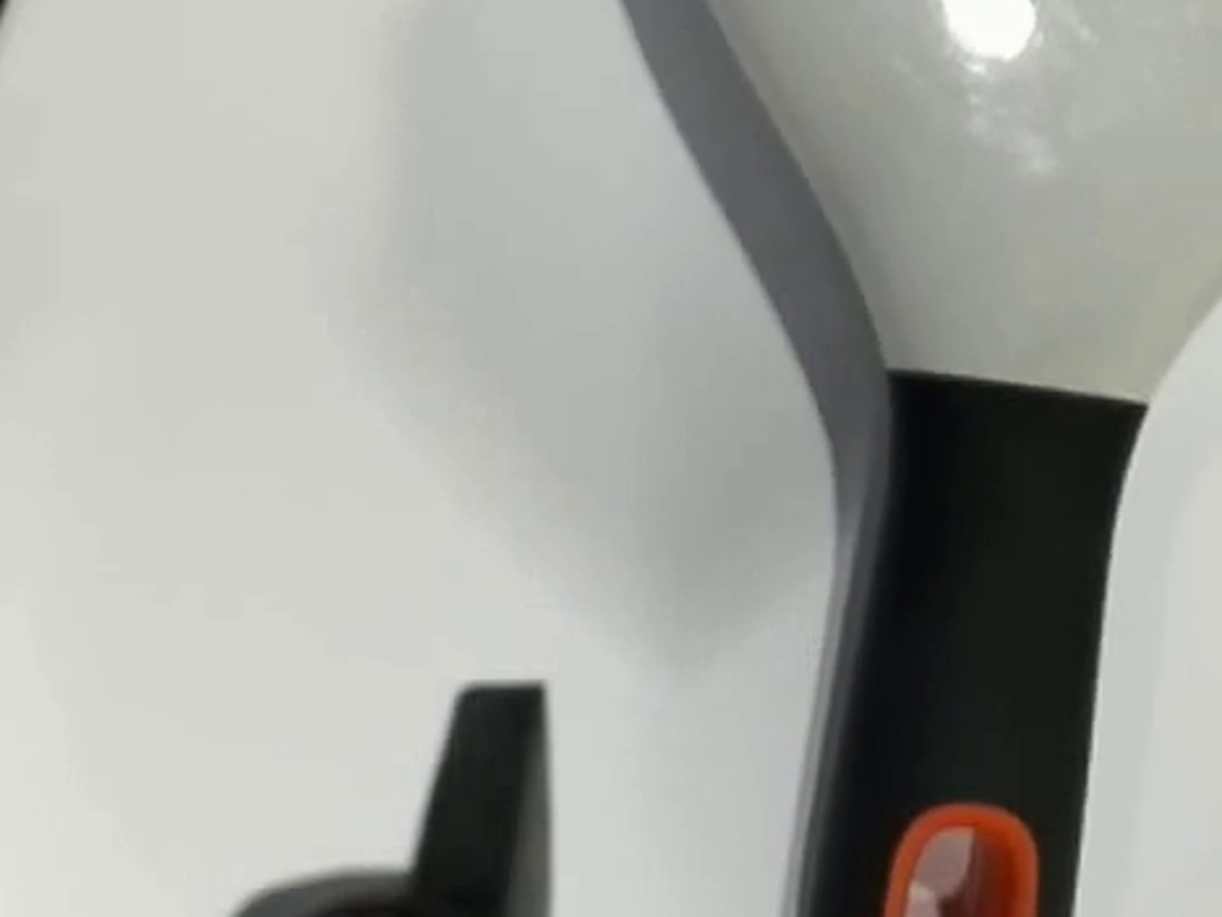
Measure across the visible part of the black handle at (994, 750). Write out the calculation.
Real size: about 3.6 cm
Endpoints: (831, 727), (1087, 763)
Size in the image = sqrt((1087 - 831)^2 + (763 - 727)^2) = 259 px
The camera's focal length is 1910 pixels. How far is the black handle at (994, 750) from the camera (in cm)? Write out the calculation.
Depth = focal length * real size / size in the image = 1910 * 3.6 / 259 = 26.5 cm
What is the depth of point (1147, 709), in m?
0.295
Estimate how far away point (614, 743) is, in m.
0.287
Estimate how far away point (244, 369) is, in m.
0.285
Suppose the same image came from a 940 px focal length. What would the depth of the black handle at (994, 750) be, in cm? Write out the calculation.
Depth = focal length * real size / size in the image = 940 * 3.6 / 259 = 13.1 cm
